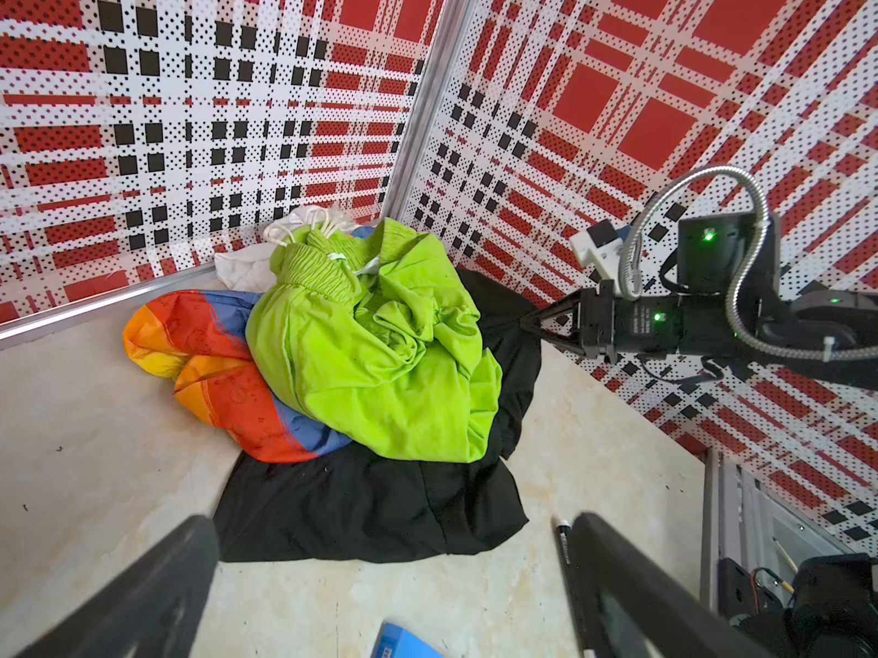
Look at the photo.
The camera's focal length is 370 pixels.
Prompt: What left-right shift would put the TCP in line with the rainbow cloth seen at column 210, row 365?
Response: The lateral move that lines the hand up with the rainbow cloth seen at column 210, row 365 is 6.9 inches to the left.

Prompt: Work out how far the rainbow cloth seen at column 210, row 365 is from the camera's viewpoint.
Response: The rainbow cloth seen at column 210, row 365 sits 14.4 inches from the camera.

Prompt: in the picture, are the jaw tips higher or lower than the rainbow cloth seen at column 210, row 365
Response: In the picture, the jaw tips appear lower than the rainbow cloth seen at column 210, row 365.

